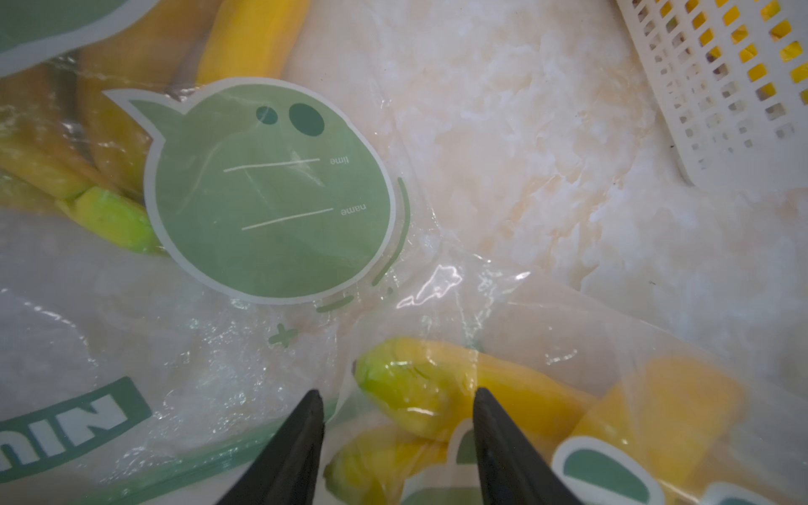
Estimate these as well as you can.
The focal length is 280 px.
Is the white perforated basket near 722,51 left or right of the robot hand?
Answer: For the white perforated basket near 722,51, it's right.
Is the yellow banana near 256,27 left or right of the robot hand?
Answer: For the yellow banana near 256,27, it's left.
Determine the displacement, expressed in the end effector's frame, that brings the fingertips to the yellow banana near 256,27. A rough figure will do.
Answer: Shift 3 inches left, 5 inches up and 4 inches forward.
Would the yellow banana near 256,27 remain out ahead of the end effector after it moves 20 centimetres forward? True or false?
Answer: False.
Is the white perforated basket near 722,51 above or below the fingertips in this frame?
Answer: In the frame, the white perforated basket near 722,51 is above the fingertips.
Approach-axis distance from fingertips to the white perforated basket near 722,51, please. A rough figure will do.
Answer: I'd say 5 inches.
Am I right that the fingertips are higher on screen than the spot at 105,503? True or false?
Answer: True.
